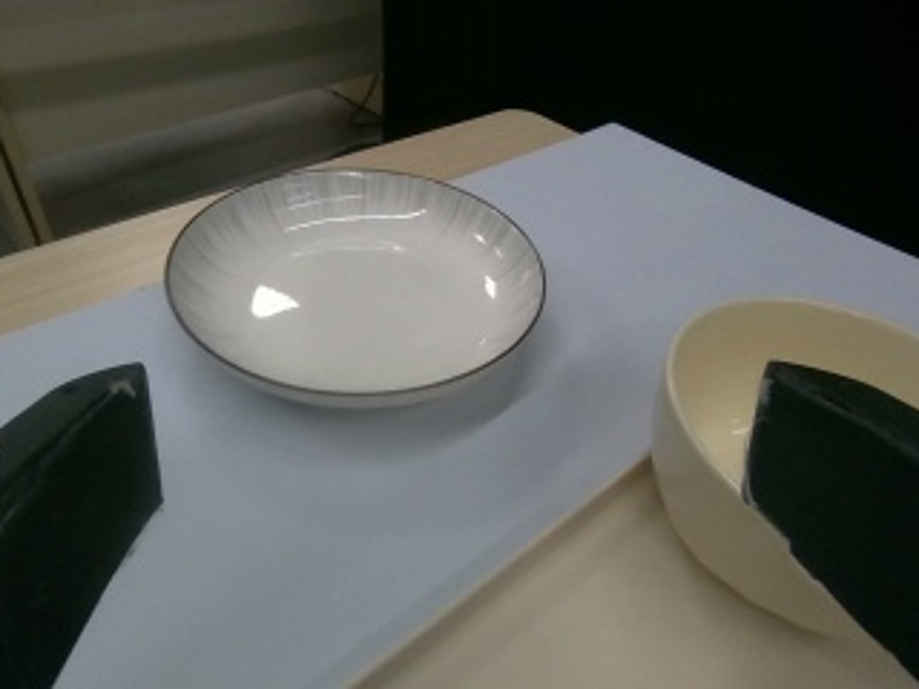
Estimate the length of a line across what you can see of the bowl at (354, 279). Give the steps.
Real size ≈ 17.2 cm
Opposite edges: (168, 288), (544, 288)
Size in pixels = 544 − 168 = 376 px
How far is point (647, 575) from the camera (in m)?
0.218
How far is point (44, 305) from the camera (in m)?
0.344
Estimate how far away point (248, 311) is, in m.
0.305
